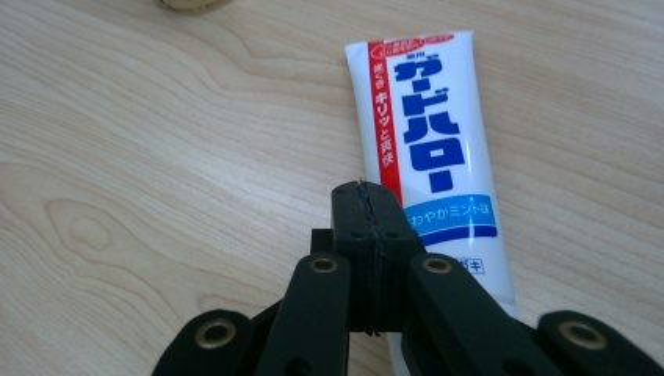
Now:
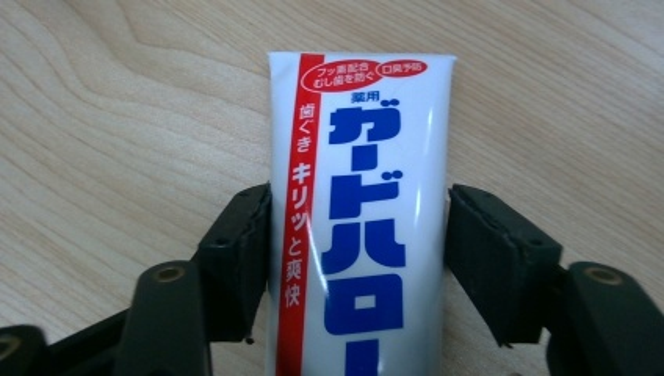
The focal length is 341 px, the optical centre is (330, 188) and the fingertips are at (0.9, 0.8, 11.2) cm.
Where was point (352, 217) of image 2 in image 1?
[419, 114]
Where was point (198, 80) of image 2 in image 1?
[296, 74]
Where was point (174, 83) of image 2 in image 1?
[280, 77]
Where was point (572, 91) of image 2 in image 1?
[563, 45]
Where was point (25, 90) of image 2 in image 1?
[183, 94]
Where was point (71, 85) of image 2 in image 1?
[212, 87]
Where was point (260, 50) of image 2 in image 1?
[336, 51]
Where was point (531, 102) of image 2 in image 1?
[535, 56]
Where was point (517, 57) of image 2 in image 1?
[519, 31]
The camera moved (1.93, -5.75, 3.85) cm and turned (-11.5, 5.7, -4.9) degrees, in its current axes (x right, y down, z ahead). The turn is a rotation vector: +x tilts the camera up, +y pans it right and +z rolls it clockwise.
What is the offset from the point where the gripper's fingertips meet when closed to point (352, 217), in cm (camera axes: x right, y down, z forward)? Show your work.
Same point in image 1: (419, 114)
Lens distortion: small
With the camera's turn undone = (419, 114) rotated by (11.5, -5.7, 4.9) degrees = (397, 48)
Shift in y = 48 - 217 = -169 px
Pixels from centre = 48 - 188 = -140 px
Depth = (focal length · move down - pixels from centre · move ahead) / shift = (341 · (-5.75) - (-140) · 3.85) / (-169) = (-1960.75 - (-539)) / (-169) = -1421.75 / (-169) = 8.4 cm
Right of the camera = (x - centre x) · depth / focal length = (352 - 330) · 8.4 / 341 = 0.5 cm
Down from the camera = (y - centre y) · depth / focal length = (217 - 188) · 8.4 / 341 = 0.7 cm
From the fingertips = (right, down, depth) - fingertips = (0.5, 0.7, 8.4) - (0.9, 0.8, 11.2) = (-0.4, -0.1, -2.8) cm
Is that point where the fingertips would close? maybe
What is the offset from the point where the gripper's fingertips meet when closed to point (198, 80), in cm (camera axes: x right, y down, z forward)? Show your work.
Same point in image 1: (296, 74)
Lens distortion: small
With the camera's turn undone = (296, 74) rotated by (11.5, -5.7, 4.9) degrees = (270, -16)
Shift in y = -16 - 80 = -96 px
Pixels from centre = -16 - 188 = -204 px
Depth = (focal length · move down - pixels from centre · move ahead) / shift = (341 · (-5.75) - (-204) · 3.85) / (-96) = (-1960.75 - (-785.4)) / (-96) = -1175.35 / (-96) = 12.2 cm
Right of the camera = (x - centre x) · depth / focal length = (198 - 330) · 12.2 / 341 = -4.7 cm
Down from the camera = (y - centre y) · depth / focal length = (80 - 188) · 12.2 / 341 = -3.9 cm
From the fingertips = (right, down, depth) - fingertips = (-4.7, -3.9, 12.2) - (0.9, 0.8, 11.2) = (-5.6, -4.7, 1.0) cm
Is that point where the fingertips would close? no
